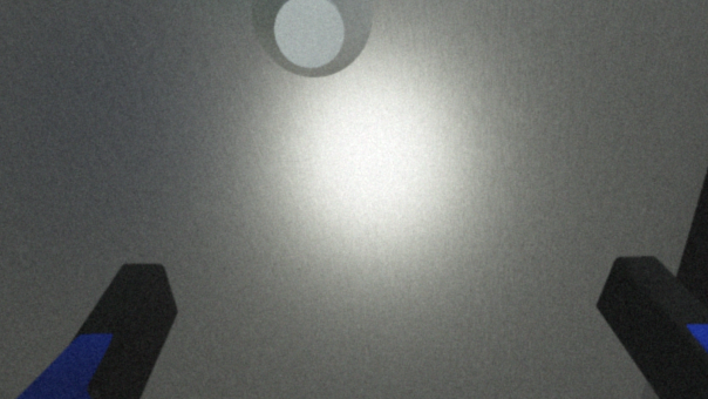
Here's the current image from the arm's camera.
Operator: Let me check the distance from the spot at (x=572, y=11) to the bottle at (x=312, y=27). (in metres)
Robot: Looks like 0.238 metres.
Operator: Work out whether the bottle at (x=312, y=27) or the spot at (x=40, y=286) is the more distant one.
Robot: The spot at (x=40, y=286) is farther.
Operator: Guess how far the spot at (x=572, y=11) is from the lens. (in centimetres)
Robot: Approximately 32.0 centimetres.
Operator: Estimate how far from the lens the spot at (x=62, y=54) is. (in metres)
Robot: I'd estimate 0.316 metres.
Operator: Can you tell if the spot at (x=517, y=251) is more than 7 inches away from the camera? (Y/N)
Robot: Y.
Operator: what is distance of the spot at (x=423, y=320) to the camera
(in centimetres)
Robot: The depth is 48.5 centimetres.
